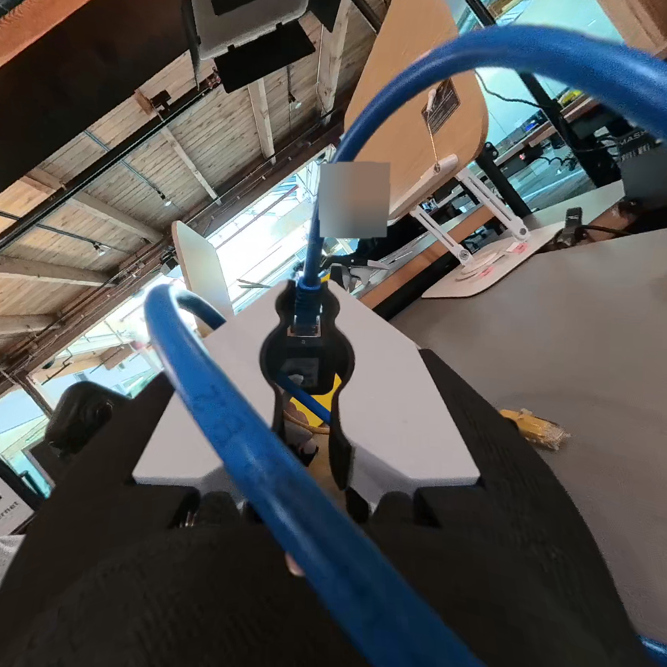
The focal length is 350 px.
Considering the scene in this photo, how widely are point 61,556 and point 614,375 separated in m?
0.248

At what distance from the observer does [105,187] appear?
3950 millimetres

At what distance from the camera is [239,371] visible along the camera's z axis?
0.287 feet

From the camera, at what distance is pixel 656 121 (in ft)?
0.144

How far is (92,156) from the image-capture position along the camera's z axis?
3.378 meters

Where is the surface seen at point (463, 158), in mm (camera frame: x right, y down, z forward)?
(161, -222, 434)

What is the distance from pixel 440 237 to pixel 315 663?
2.165 ft

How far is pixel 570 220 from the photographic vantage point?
43.0 cm

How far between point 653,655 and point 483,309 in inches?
13.65

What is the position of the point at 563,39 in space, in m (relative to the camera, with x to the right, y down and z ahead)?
(0.033, -0.043, 0.050)

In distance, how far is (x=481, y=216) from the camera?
2.284ft

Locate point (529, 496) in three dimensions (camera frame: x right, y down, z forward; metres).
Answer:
(0.034, 0.028, 0.066)

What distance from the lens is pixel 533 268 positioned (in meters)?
0.423

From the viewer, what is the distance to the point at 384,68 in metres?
0.500

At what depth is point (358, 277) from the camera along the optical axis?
2.806 ft

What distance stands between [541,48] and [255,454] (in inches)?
2.87

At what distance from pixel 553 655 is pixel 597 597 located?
0.014 m
